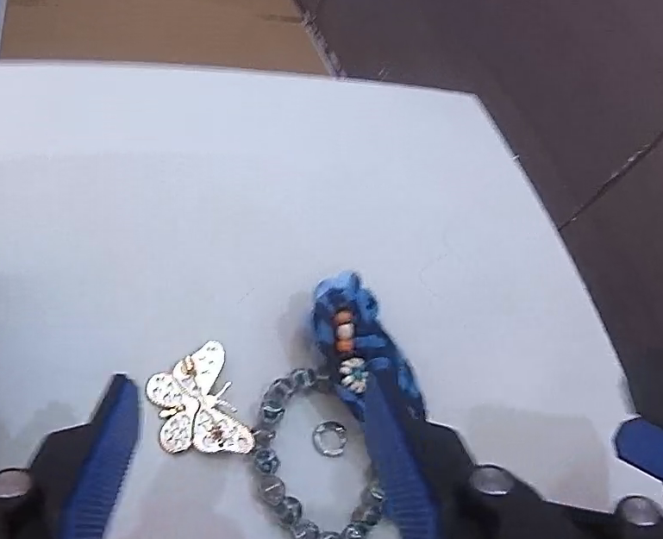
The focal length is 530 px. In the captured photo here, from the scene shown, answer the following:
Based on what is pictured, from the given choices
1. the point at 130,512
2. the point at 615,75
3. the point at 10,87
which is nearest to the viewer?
the point at 130,512

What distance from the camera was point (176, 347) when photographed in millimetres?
183

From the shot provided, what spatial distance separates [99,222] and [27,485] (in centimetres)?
14.3

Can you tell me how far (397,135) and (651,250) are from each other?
0.454 metres

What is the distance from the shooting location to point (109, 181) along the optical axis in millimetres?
205

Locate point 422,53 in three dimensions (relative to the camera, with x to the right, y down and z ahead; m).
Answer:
(0.168, -0.376, 0.874)

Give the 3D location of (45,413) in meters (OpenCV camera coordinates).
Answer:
(-0.091, 0.048, 0.149)

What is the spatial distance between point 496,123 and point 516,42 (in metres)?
0.129

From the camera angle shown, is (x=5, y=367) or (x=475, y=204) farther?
(x=475, y=204)

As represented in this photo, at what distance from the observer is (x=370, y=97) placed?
31.4 centimetres

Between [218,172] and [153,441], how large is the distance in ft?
0.407

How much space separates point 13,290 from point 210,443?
0.290ft

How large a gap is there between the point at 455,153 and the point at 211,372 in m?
0.213

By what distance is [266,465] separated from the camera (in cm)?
17.3

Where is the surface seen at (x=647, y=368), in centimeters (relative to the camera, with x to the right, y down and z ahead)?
(8.2, 2.6, 11.8)

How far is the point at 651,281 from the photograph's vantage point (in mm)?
577

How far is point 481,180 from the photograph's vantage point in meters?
0.319

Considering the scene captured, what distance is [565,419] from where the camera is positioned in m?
0.251

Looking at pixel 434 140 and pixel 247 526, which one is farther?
pixel 434 140

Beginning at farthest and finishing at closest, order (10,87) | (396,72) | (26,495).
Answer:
(396,72)
(10,87)
(26,495)

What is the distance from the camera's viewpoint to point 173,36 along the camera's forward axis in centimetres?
94.9

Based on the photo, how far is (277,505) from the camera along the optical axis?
167mm
